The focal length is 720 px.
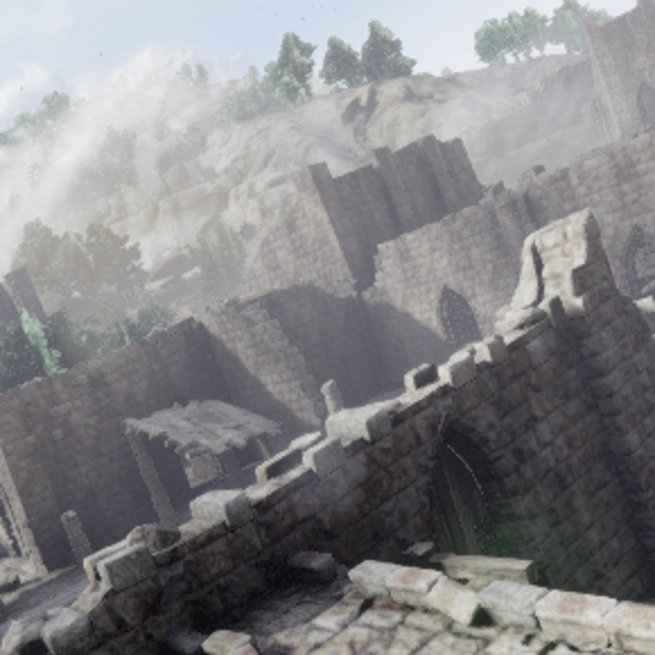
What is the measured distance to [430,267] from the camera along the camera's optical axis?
34616 mm

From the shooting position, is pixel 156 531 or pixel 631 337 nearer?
pixel 156 531

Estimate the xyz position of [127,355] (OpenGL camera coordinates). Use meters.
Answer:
(-8.36, -1.20, -29.15)

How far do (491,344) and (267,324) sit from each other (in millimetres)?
17745

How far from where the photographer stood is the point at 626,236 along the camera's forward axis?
28.7 m

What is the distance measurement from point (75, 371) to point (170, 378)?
4318 millimetres

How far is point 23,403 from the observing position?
25.7 meters

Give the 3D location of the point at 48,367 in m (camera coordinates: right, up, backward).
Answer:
(-15.40, -2.17, -37.81)

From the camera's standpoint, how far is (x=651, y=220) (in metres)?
28.0

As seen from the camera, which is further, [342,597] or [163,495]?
[163,495]

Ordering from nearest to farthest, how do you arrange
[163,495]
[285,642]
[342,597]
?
[285,642] < [342,597] < [163,495]

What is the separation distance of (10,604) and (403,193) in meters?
29.5

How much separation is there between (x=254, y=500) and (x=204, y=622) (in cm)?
154

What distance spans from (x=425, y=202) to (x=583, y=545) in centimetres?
3297

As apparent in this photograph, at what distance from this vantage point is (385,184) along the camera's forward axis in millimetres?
41269

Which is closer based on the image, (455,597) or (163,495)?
(455,597)

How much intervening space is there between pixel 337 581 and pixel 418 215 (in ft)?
120

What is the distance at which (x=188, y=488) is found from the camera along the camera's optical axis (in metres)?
29.7

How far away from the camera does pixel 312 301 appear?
119ft

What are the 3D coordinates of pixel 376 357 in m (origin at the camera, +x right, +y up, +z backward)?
(2.23, -1.70, -38.10)

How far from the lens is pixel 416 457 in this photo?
34.0 feet

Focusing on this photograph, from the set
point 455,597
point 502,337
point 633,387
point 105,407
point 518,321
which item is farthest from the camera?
point 105,407

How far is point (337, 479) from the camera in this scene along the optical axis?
9.32m
